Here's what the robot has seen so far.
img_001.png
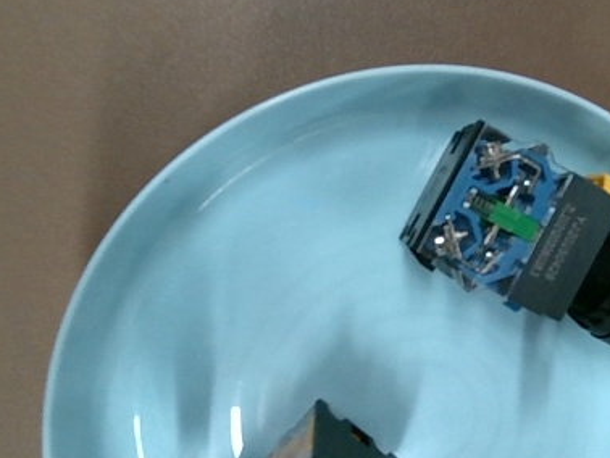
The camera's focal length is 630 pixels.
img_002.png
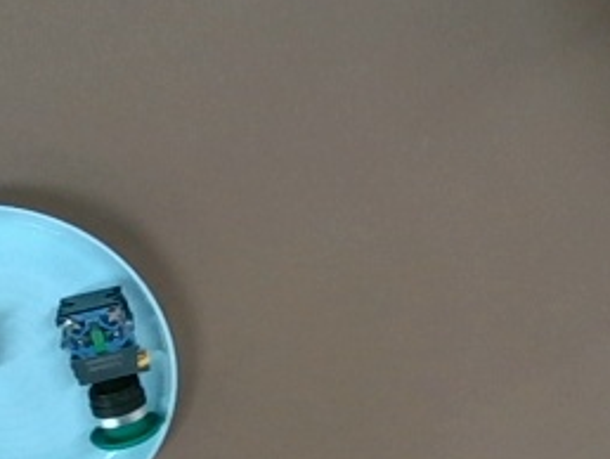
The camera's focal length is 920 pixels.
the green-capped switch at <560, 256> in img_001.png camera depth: 135 mm
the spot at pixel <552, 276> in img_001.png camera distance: 136 mm
